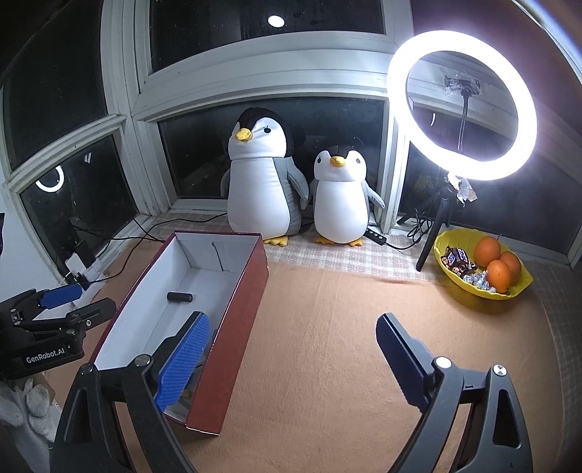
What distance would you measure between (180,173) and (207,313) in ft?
1.665

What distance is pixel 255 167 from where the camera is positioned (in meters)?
0.425

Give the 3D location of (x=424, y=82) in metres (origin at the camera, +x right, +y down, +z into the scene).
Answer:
(0.243, -0.312, 0.268)

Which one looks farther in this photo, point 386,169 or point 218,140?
point 218,140

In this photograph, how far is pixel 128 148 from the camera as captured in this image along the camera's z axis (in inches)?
19.94

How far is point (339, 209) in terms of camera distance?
44.0cm

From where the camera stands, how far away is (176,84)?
1.255 feet

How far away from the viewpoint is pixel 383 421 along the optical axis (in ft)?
0.726

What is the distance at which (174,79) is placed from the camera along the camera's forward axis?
0.374 metres

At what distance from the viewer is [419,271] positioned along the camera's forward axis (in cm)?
42.0

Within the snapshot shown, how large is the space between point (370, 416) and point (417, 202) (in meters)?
0.459

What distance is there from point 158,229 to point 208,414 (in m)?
0.583

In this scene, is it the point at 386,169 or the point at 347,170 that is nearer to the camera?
the point at 347,170

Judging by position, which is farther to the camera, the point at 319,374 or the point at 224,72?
the point at 224,72

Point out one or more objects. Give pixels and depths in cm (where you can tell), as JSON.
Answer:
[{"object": "fruit bowl", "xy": [484, 273], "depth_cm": 34.6}, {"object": "bay window", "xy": [255, 73]}, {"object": "lit ring light", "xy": [462, 106]}]

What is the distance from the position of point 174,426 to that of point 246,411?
0.382 feet

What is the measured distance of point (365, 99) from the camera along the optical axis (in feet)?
1.253

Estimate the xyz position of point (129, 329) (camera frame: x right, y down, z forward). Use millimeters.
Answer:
(-270, 127, 285)
